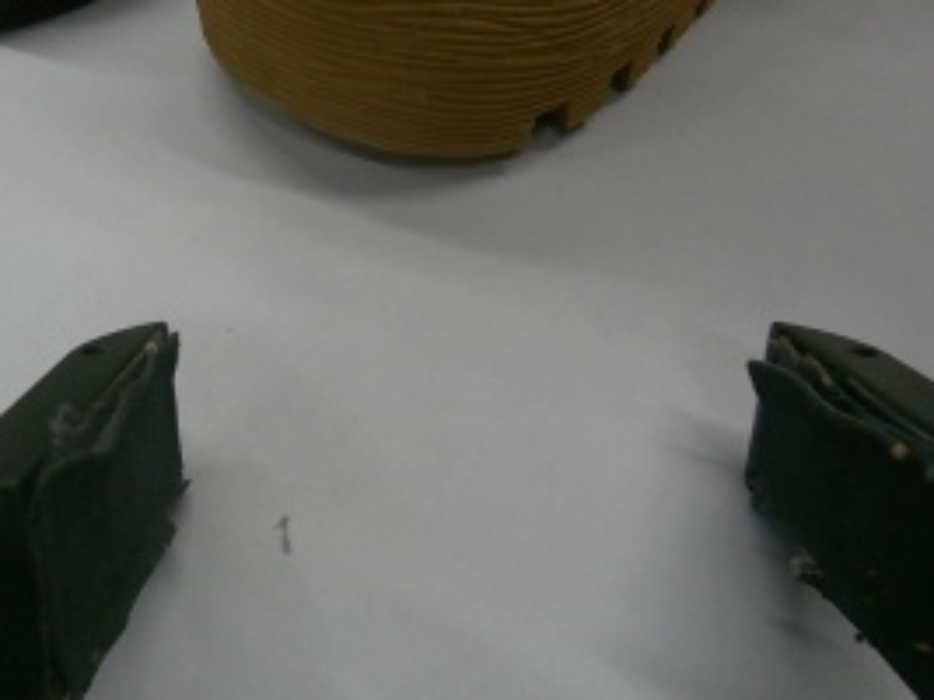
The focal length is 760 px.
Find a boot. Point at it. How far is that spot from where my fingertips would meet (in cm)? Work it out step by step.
Where the fingertips would meet: pixel (457, 368), depth: about 11.2 cm
Boot: pixel (463, 12), depth: about 11.2 cm
Ahead = object depth - fingertip depth = 11.2 - 11.2 = 0.0 cm
Right of the fingertips: about 0.1 cm
Down from the fingertips: about -5.3 cm
Total distance = sqrt(ahead^2 + right^2 + down^2) = sqrt(0.0^2 + 0.1^2 + (-5.3)^2) = 5.3 cm
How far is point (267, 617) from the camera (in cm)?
9.4
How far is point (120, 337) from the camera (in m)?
0.084
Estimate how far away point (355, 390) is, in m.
0.113
